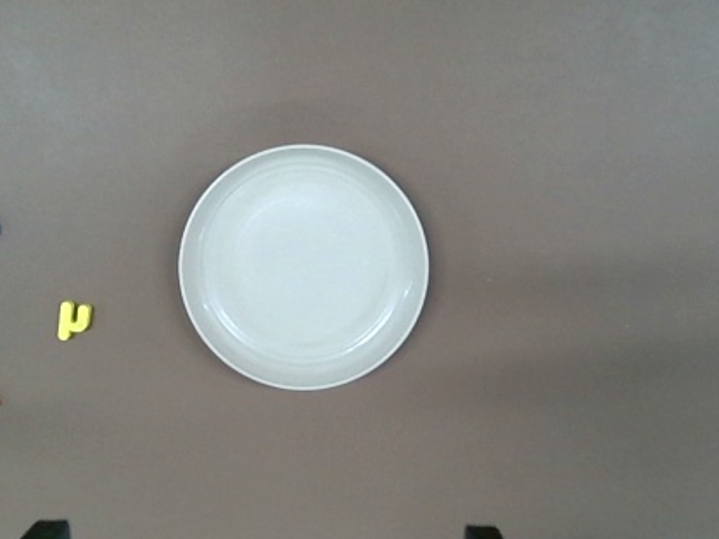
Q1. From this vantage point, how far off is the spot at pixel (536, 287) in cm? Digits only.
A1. 57.0

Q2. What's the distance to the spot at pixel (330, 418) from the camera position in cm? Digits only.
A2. 58.0

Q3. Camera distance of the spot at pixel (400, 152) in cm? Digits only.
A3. 54.6

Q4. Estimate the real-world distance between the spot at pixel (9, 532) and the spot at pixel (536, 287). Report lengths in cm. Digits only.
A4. 52.2

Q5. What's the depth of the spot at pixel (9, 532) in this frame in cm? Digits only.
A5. 58.4

